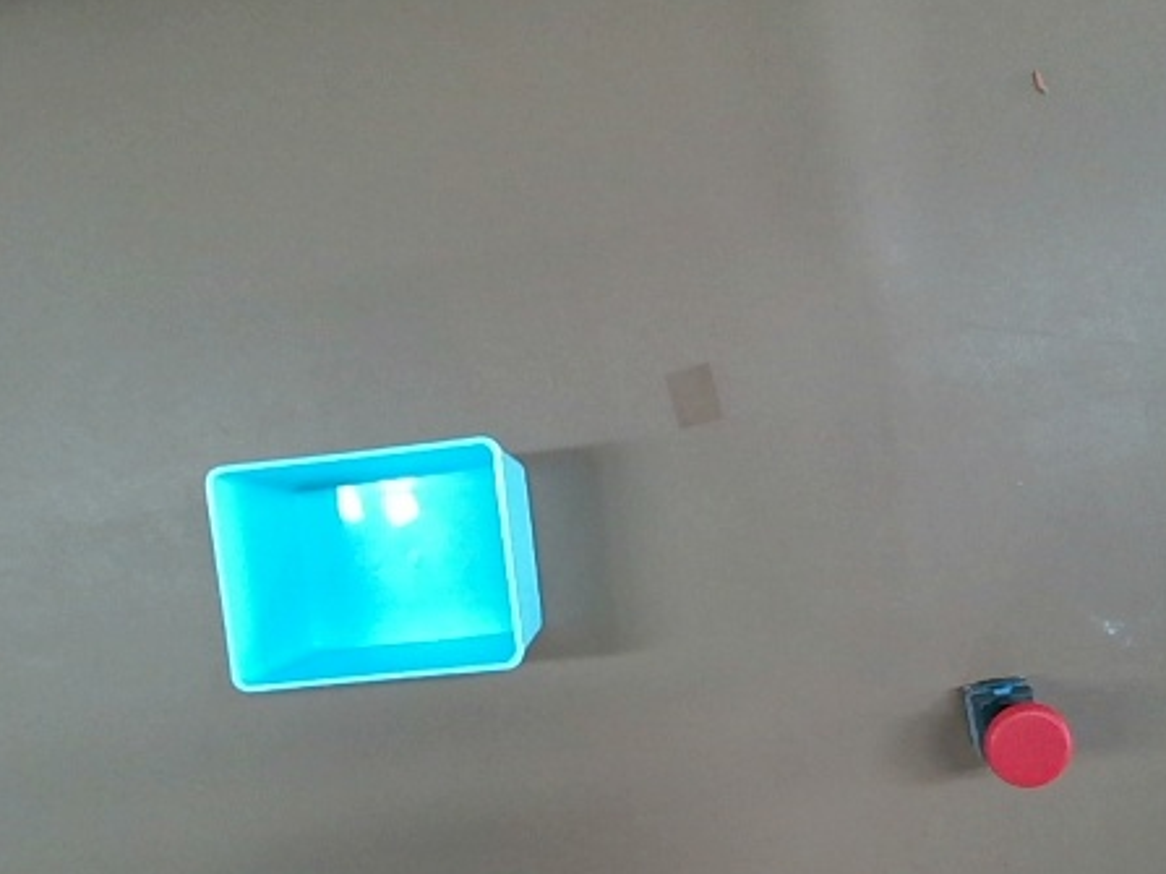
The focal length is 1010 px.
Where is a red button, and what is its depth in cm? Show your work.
Pixel: (1029, 739)
Edge pixels: (984, 744), (1073, 744)
Size in the image = 1073 - 984 = 89 px
Real size ≈ 3.9 cm
Distance from the camera = focal length × real size / size in the image = 1010 × 3.9 / 89 = 44.3 cm
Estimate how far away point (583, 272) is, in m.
0.53
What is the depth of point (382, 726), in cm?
55.2
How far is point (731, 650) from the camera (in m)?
0.53
